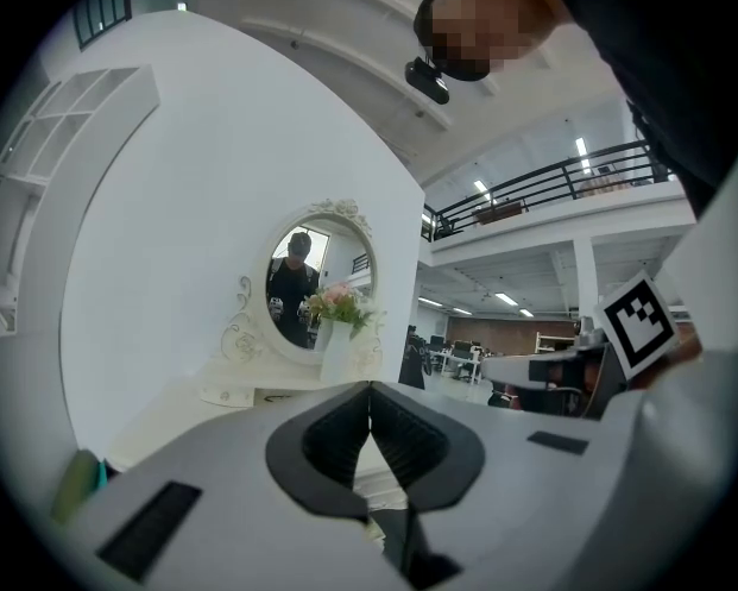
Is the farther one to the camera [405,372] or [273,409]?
[405,372]

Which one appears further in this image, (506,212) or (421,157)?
(421,157)

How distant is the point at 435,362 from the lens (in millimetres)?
5845

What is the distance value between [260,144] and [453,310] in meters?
6.093

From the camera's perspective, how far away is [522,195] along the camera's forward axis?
224.7cm

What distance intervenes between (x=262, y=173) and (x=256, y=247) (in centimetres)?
31.6

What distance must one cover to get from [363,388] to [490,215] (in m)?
3.586

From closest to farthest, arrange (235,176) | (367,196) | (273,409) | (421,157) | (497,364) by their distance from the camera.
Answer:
(273,409) → (497,364) → (235,176) → (367,196) → (421,157)

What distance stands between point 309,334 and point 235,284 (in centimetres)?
32.4

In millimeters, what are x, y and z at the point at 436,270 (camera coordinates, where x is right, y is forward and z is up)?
(1395, 3542, 516)

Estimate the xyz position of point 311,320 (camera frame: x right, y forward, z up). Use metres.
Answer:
(-0.224, 0.683, -0.098)

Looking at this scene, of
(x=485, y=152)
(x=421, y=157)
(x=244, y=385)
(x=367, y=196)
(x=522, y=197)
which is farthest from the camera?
(x=421, y=157)

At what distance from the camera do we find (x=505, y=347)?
17.321 feet

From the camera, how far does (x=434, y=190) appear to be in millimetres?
4509

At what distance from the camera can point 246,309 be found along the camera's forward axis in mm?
543

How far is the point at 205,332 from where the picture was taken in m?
0.468

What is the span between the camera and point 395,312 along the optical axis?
2.885ft

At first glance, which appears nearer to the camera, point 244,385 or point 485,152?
point 244,385

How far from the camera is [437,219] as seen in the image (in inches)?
141.95

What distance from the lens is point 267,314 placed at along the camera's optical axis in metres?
0.582

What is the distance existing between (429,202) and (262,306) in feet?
17.851

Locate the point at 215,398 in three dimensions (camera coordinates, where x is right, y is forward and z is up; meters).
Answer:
(-0.445, 0.383, -0.301)

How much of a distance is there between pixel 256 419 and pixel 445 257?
348.2 cm
